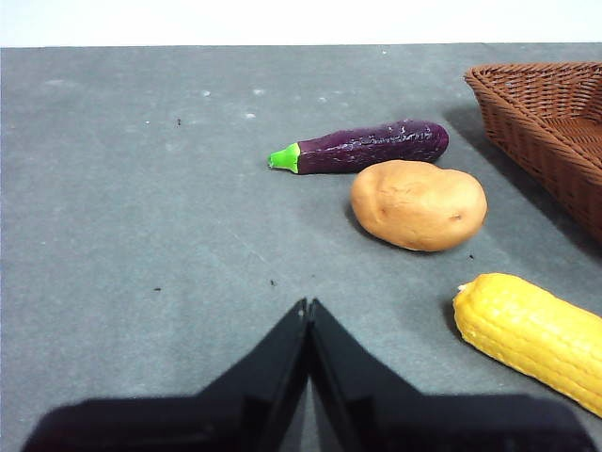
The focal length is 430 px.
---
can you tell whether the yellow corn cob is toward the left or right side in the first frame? right
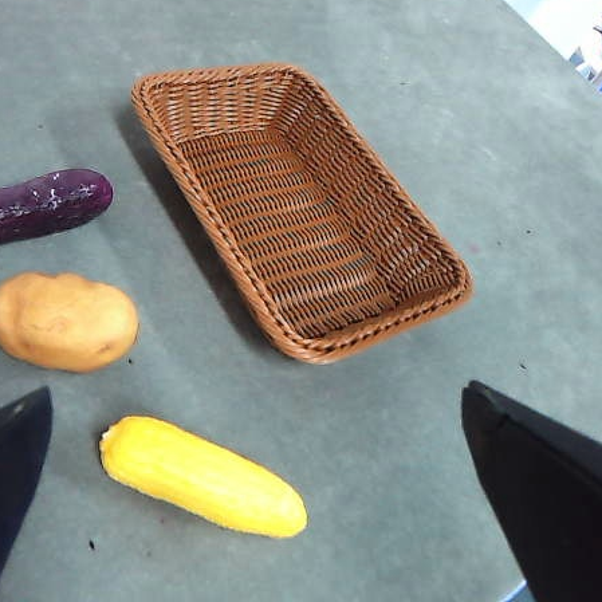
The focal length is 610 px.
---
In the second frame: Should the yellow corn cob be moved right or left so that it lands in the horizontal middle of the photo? right
